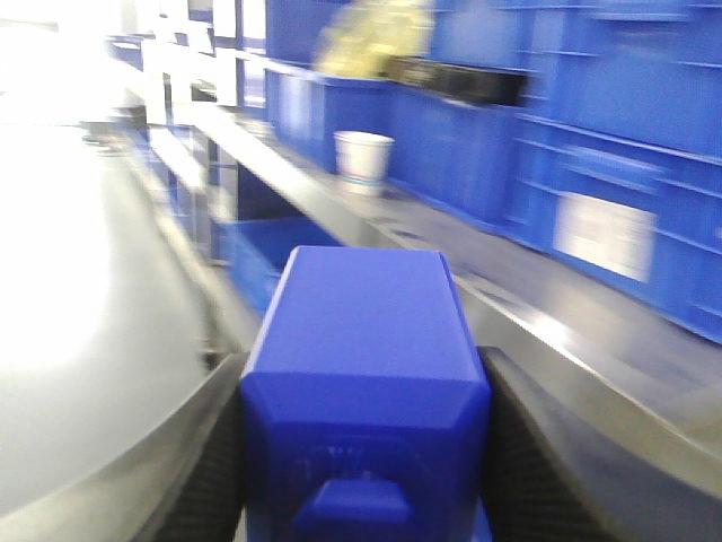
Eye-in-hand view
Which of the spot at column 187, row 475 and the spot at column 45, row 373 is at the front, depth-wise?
spot at column 187, row 475
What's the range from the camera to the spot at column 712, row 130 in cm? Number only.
55.7
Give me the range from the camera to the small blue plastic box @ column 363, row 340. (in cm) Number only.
10.6
